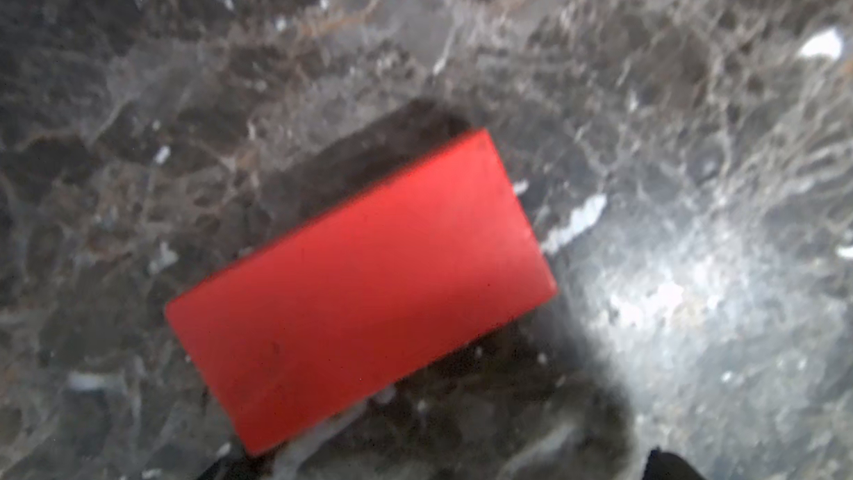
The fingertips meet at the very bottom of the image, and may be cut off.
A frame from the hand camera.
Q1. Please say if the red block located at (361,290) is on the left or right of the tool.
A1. Left.

